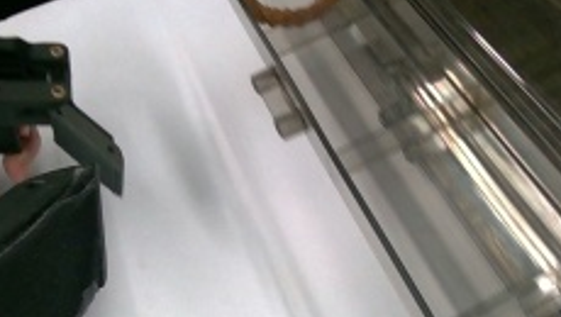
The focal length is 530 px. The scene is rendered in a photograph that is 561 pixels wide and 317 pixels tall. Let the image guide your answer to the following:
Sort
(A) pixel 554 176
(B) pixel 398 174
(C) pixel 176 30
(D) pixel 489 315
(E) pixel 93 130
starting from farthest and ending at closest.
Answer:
(C) pixel 176 30 > (B) pixel 398 174 > (E) pixel 93 130 > (A) pixel 554 176 > (D) pixel 489 315

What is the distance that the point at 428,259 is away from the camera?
25.9 centimetres

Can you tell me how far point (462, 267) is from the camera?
254 mm

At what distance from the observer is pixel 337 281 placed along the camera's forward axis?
262mm

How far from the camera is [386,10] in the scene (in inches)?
9.70

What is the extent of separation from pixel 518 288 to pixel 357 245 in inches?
4.78

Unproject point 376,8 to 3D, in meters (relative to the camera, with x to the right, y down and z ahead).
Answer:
(0.047, -0.073, 0.254)

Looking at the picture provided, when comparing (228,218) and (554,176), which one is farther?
(228,218)

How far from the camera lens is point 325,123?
12.27 inches

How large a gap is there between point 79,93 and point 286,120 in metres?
0.199

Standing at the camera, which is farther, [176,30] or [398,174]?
[176,30]

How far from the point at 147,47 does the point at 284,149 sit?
0.132m

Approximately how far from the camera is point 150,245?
0.289 meters

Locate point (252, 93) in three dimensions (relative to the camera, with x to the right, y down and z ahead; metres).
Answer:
(-0.017, -0.041, 0.333)

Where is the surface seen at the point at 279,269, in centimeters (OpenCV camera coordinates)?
(0.0, 5.6, 27.0)

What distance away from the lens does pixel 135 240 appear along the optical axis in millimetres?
292

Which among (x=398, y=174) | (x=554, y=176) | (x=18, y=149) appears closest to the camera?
(x=554, y=176)

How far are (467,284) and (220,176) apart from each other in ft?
0.468

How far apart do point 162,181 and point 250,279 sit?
8.1cm

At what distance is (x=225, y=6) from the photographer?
1.239ft

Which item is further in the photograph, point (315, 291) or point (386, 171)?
point (386, 171)

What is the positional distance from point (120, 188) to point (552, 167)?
17.1 centimetres

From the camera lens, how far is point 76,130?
226 millimetres
